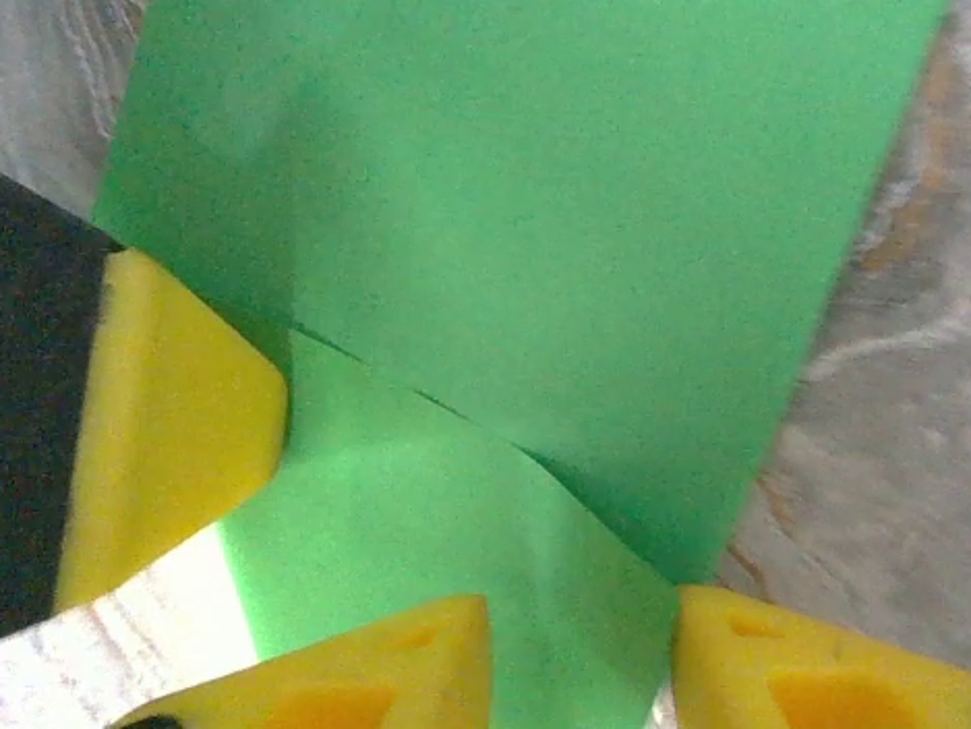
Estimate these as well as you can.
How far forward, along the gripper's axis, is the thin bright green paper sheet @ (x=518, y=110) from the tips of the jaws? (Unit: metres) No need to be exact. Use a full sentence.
Along the gripper's pointing direction, the thin bright green paper sheet @ (x=518, y=110) lies ahead of the fingertips by 0.03m.
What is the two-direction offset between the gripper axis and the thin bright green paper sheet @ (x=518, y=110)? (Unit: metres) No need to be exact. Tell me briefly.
You'd move 0.01m left and 0.05m up.
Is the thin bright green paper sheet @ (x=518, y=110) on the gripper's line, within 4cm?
No.
